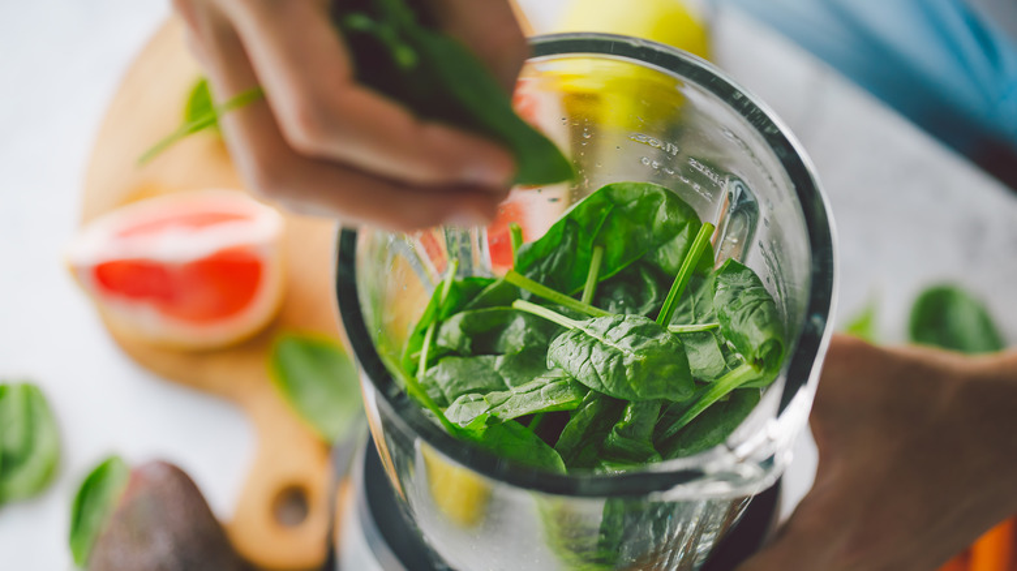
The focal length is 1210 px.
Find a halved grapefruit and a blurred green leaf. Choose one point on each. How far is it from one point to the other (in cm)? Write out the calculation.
Halved grapefruit: pixel (183, 269), depth ≈ 61.2 cm
Blurred green leaf: pixel (317, 382), depth ≈ 59.0 cm
Offset in the image plane ≈ 9.0 cm
Depth offset = 61.2 − 59.0 = 2.2 cm
Straight-line distance = √(offset in the image plane² + depth offset²) = √(9.0² + 2.2²) = 9.3 cm
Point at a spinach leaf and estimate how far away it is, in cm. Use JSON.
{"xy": [606, 228], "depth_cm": 37.7}
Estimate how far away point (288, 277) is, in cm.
62.3
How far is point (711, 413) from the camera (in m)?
0.347
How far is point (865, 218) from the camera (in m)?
0.638
